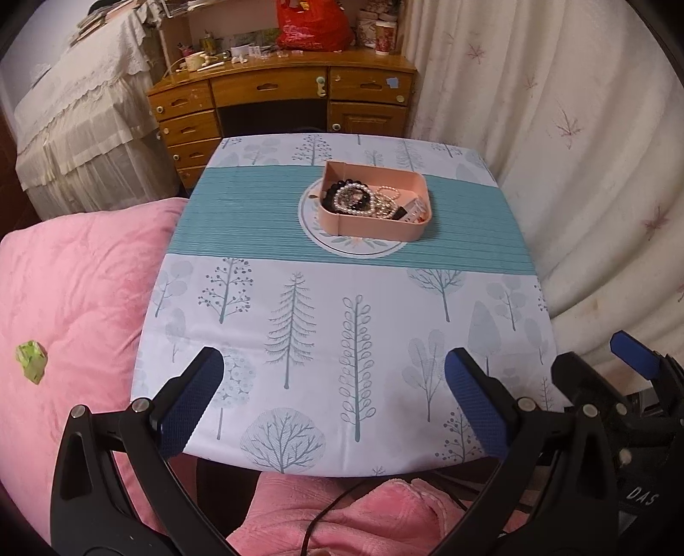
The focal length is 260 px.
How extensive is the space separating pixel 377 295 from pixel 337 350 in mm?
96

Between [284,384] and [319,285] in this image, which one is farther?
[319,285]

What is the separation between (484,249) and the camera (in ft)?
1.357

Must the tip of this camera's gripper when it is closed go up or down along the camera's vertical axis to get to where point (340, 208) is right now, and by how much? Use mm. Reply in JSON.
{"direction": "up", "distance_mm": 139}

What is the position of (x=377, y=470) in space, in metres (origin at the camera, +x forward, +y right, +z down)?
(0.245, 0.050, 0.238)

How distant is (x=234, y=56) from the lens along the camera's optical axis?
873mm

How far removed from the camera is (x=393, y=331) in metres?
0.338

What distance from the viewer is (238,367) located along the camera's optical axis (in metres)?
0.306

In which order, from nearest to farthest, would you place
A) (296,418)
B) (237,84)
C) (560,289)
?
1. (296,418)
2. (560,289)
3. (237,84)

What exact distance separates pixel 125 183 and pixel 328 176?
1426 millimetres

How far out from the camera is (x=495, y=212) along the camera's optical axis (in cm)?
46.3

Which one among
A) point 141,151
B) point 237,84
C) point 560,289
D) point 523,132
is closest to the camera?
point 560,289

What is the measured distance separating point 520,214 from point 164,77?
1664 millimetres

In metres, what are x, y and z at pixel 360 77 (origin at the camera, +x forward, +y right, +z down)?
(0.852, 0.101, -0.787)

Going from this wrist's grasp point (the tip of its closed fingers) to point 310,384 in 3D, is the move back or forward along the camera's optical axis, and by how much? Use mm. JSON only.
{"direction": "forward", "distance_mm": 169}

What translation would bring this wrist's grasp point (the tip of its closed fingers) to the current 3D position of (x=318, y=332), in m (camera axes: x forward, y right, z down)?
(0.205, -0.021, 0.044)

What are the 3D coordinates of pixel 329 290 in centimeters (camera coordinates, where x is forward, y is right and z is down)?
(36.6, -0.8, 2.7)

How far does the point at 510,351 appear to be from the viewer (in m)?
0.318

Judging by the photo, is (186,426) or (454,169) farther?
(454,169)

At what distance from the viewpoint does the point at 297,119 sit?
3.653 feet

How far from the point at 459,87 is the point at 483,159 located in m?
0.245

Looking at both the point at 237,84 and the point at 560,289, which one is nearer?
the point at 560,289

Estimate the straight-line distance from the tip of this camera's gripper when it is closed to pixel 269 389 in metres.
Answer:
0.213

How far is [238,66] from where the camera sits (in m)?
0.809

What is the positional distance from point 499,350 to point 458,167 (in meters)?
0.421

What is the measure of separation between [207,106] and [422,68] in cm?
95.0

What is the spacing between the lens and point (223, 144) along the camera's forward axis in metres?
0.564
